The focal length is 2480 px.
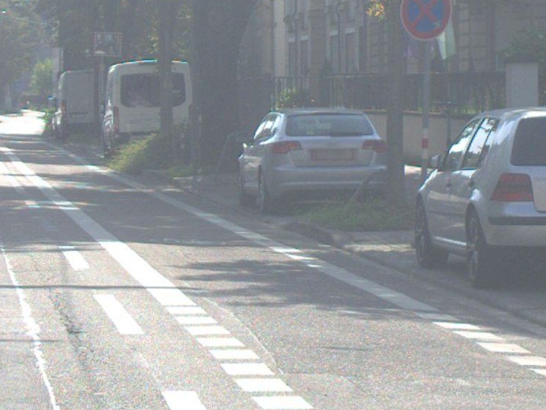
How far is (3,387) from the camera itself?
12593mm

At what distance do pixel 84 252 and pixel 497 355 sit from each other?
8.52 metres

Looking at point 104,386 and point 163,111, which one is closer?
point 104,386

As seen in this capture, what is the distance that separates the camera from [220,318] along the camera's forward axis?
647 inches

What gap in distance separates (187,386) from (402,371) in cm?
143

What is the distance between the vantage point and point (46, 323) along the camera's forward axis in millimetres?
15949

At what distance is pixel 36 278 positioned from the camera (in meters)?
19.6

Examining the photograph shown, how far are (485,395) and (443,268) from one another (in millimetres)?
9041

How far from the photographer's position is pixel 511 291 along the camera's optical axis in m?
19.1

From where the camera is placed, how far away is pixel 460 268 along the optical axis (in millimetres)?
21674

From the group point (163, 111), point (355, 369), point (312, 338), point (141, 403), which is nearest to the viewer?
point (141, 403)

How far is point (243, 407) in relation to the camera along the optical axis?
39.2 feet

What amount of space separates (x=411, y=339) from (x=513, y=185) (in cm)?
440

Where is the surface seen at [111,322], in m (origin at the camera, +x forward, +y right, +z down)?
(16.03, -1.04, 0.76)

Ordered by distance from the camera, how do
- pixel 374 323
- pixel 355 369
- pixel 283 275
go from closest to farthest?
pixel 355 369 < pixel 374 323 < pixel 283 275

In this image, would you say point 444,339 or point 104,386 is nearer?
point 104,386

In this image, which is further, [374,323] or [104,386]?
[374,323]

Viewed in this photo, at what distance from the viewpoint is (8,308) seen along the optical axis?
16948mm

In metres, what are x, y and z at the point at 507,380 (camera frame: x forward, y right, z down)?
(13.42, 1.26, 0.93)

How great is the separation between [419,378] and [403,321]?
3.17 meters

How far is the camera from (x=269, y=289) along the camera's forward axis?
18723mm

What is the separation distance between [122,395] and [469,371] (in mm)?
2342

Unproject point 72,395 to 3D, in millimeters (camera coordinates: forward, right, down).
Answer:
(12279, -991, 937)
